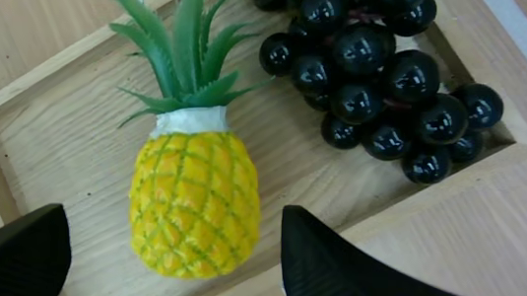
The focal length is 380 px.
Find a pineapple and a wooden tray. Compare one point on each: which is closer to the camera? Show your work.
Pineapple: pixel (193, 193), depth ≈ 15.0 cm
Wooden tray: pixel (42, 143), depth ≈ 22.7 cm
Compare the depths: 15.0 < 22.7
Closer to the camera: pineapple
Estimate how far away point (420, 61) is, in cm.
14.5
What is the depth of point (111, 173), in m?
0.217
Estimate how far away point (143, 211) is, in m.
0.157
